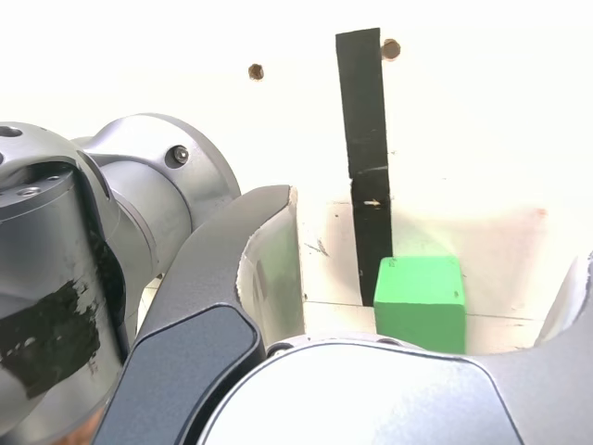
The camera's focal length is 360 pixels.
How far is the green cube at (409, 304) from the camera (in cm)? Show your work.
True size ≈ 3.9 cm
Opposite edges: (373, 304), (465, 304)
Size in the image = 465 - 373 = 92 px
Distance = focal length * true size / size in the image = 360 * 3.9 / 92 = 15.3 cm
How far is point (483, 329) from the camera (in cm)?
20.3
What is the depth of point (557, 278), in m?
0.177
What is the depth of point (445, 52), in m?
0.149
